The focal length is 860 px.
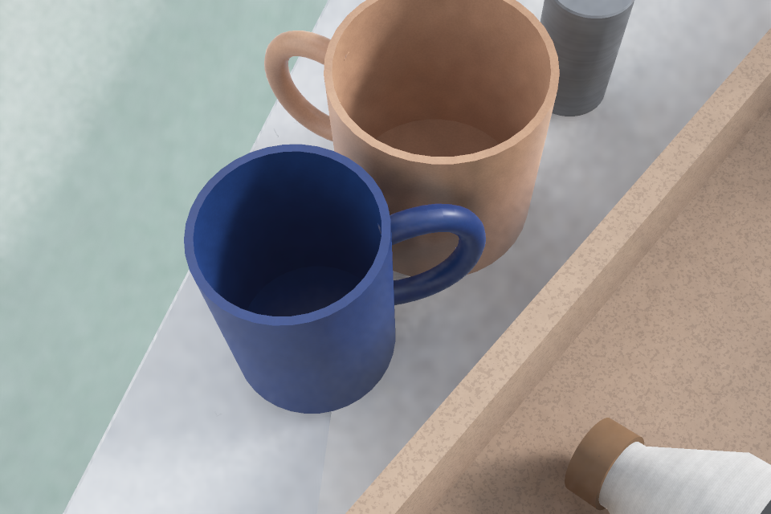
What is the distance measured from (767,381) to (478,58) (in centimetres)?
17.5

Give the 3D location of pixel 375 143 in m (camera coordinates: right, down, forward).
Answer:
(-0.003, -0.039, 0.294)

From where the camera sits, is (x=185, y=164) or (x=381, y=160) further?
(x=185, y=164)

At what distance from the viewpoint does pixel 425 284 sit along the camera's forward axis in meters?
0.337

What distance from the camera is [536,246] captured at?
374mm

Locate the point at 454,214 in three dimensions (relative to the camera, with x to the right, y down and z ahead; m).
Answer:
(0.024, -0.015, 0.294)

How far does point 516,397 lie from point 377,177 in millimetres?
94

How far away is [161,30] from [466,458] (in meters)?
0.517

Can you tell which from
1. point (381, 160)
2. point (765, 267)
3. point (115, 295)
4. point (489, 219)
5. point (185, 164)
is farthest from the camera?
point (185, 164)

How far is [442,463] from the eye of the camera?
0.266 m

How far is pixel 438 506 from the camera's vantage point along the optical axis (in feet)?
1.054

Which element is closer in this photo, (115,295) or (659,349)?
(659,349)

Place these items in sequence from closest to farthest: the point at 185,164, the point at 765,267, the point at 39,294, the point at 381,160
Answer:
1. the point at 381,160
2. the point at 765,267
3. the point at 39,294
4. the point at 185,164

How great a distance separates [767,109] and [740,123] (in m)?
0.065

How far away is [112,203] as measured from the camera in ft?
2.322

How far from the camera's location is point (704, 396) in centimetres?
33.8

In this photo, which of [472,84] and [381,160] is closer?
[381,160]

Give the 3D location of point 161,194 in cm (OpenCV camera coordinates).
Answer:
(-20.6, -5.7, 78.7)

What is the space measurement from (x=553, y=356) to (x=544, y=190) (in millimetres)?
91

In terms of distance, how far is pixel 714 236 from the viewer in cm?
37.1

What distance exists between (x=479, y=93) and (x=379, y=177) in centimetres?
9.1

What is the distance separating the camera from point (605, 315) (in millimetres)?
355

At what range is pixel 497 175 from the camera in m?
0.304
